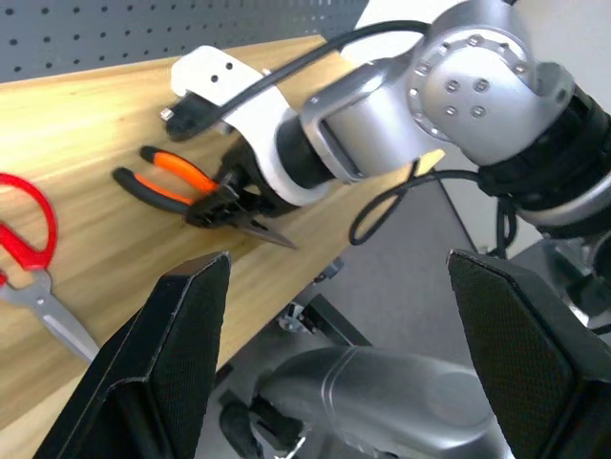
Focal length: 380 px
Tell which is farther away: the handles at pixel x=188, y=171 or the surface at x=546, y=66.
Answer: handles at pixel x=188, y=171
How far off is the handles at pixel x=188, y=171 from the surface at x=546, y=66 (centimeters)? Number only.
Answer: 26.0
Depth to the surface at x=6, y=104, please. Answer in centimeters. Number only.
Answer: 30.2
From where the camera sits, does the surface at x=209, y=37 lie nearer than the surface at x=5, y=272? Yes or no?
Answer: no
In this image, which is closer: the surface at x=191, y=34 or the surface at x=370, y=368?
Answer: surface at x=370, y=368
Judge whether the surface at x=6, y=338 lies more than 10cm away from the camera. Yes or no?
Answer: yes
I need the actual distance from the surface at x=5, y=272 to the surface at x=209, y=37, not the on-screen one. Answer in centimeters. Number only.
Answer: 35.4
